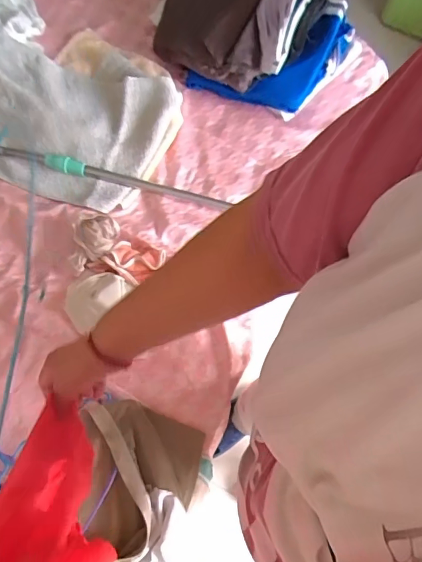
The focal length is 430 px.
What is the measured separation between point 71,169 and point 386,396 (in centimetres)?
90.9

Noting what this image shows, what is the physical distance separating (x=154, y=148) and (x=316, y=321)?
33.09 inches

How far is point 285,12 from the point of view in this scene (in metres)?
0.955

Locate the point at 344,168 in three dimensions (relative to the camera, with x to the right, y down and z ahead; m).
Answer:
(0.078, -0.064, 0.275)

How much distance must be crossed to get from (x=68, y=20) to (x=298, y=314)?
1213 mm

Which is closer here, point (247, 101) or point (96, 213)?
point (96, 213)

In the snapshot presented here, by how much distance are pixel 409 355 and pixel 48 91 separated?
1068 mm

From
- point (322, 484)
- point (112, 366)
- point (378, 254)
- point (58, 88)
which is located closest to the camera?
point (378, 254)

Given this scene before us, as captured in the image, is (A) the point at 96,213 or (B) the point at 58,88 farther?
(B) the point at 58,88

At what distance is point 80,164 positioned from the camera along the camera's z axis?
3.176 ft

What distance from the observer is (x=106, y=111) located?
1031mm

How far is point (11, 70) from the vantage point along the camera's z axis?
1082mm

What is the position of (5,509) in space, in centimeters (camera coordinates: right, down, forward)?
(-16.3, 18.1, 30.5)

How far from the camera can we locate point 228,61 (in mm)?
987

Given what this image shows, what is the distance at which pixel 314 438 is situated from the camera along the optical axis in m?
0.236

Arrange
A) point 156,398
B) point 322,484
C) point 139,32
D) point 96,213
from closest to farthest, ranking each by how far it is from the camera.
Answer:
1. point 322,484
2. point 156,398
3. point 96,213
4. point 139,32

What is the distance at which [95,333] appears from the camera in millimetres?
433

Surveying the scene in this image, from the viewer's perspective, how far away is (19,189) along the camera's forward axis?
95.9 cm

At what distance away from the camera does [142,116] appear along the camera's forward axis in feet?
3.302

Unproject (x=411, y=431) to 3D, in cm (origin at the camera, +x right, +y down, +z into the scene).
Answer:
(8.7, 6.6, 18.6)

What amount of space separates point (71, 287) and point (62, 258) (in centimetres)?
6.8

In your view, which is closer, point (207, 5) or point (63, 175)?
point (63, 175)

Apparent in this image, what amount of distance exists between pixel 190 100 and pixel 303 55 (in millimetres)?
265
